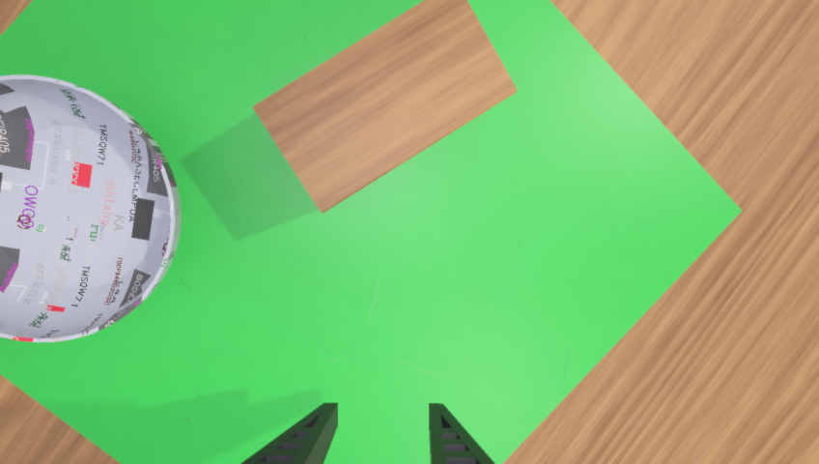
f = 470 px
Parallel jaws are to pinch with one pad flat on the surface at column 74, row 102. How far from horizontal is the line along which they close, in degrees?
40
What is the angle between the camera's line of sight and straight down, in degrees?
8
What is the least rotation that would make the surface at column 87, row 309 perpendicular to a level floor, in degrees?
43
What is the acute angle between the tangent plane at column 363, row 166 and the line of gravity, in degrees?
90
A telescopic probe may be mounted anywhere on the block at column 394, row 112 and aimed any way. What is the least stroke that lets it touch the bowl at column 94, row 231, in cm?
3.8
